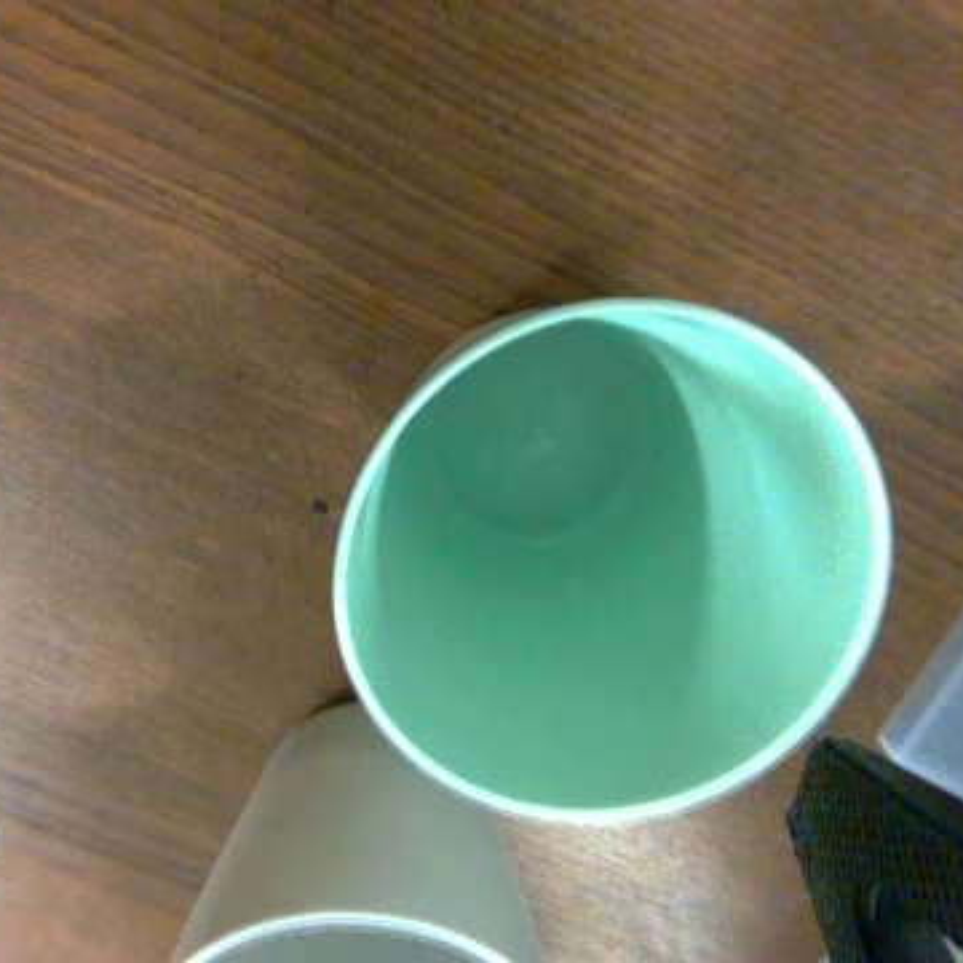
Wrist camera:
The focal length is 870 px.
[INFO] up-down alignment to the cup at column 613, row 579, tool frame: Down: 3 cm.
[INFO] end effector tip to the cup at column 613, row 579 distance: 10 cm.
